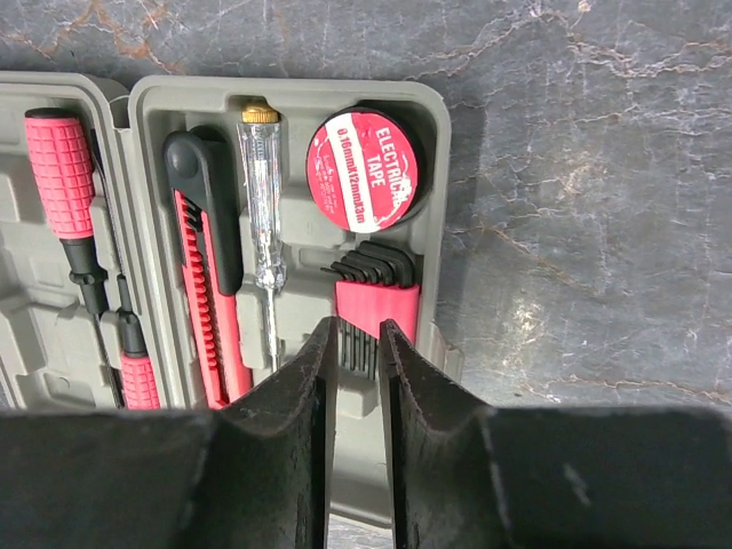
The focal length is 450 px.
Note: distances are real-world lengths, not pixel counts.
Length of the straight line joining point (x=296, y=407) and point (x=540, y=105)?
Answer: 12.9 centimetres
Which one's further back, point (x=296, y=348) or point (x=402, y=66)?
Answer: point (x=296, y=348)
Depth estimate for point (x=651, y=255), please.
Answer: 15.7 centimetres
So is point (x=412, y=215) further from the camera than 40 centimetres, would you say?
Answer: no
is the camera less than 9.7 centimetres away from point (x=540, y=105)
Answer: no
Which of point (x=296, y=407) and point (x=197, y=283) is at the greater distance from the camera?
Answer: point (x=197, y=283)
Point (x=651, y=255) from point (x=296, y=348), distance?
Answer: 14.6 centimetres
